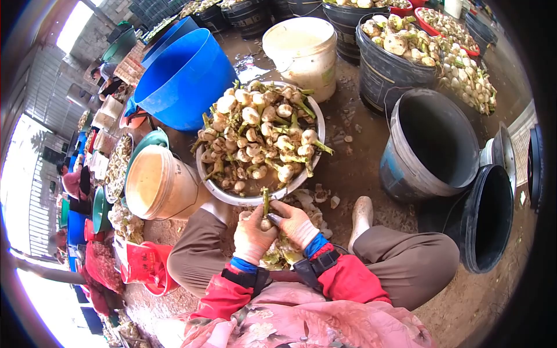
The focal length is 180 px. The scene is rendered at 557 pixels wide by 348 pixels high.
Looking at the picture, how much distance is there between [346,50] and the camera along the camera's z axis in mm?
766

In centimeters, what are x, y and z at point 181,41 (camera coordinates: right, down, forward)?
(-58.9, -84.2, 82.9)

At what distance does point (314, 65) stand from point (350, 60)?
0.49 m

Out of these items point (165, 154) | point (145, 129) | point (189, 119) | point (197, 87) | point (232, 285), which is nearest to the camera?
point (232, 285)

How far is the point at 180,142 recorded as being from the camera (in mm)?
1133

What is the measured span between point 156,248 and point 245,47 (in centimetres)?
180.7

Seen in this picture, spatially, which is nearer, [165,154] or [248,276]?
[248,276]

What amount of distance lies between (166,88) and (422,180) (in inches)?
38.87

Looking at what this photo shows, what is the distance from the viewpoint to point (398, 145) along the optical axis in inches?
14.41

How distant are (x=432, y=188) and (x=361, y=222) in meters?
0.30

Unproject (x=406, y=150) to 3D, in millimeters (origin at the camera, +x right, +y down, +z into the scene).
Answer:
(326, -47, 338)

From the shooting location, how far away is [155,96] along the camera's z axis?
2.146 feet

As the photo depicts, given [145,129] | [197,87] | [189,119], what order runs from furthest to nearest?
[145,129] → [189,119] → [197,87]

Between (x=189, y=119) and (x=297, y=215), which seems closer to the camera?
(x=297, y=215)

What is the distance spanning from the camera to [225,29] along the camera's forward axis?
1.36 metres

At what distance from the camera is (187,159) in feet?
3.78

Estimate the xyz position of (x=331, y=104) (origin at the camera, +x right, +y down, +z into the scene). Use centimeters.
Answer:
(31.1, -33.5, 83.4)

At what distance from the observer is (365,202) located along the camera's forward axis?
58.5cm

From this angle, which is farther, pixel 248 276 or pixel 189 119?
pixel 189 119

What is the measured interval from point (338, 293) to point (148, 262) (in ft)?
2.38

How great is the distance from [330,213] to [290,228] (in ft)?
1.19

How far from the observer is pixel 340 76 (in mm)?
872

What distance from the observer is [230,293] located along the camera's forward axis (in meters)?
0.30
